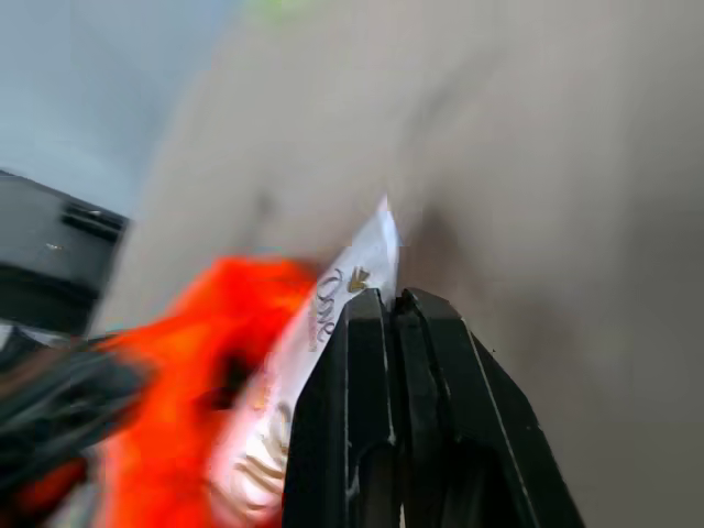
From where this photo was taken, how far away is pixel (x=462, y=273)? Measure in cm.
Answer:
Roughly 13.6 cm from the viewpoint.
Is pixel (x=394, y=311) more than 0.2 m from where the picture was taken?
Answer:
No.
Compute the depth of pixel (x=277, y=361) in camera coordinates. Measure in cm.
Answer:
12.9 cm.
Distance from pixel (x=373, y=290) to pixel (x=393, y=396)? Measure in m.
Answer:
The distance is about 0.036 m.
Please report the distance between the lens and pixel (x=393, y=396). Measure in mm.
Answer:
Maybe 61 mm.
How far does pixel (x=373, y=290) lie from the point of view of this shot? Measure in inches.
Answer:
I'd say 3.7 in.
